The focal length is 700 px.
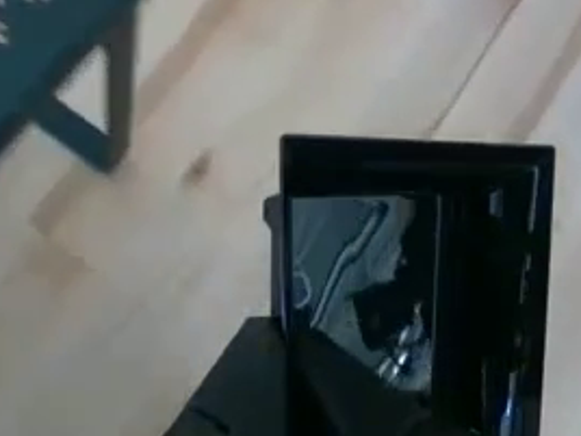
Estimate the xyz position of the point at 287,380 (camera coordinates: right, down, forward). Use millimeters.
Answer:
(-1, 20, 85)

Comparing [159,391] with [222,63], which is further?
[222,63]

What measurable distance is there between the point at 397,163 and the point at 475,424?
49mm

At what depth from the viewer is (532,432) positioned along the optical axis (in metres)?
0.122

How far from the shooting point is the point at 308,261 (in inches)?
4.71

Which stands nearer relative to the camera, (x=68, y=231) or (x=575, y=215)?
(x=68, y=231)

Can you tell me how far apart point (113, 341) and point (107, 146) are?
0.086m

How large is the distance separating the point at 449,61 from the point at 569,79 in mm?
69

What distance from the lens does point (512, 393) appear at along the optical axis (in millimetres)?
122

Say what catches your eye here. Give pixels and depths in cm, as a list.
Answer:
- glossy black square mini plate [417,306]: 12.6 cm

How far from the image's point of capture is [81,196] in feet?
1.032

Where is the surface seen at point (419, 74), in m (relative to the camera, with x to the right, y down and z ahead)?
(0.066, -0.074, 0.374)

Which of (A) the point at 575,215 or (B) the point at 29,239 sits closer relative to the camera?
(B) the point at 29,239

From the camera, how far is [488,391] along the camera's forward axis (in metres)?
0.124

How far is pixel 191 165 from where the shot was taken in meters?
0.331

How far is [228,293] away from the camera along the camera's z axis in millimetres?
321

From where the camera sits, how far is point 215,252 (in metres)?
0.324

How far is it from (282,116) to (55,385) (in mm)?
166
